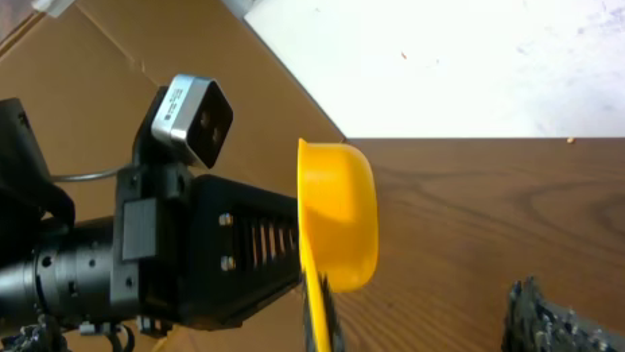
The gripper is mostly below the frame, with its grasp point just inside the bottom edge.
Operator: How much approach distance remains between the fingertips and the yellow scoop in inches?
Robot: 2.4 in.
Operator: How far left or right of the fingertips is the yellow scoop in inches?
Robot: 0.9 in right.
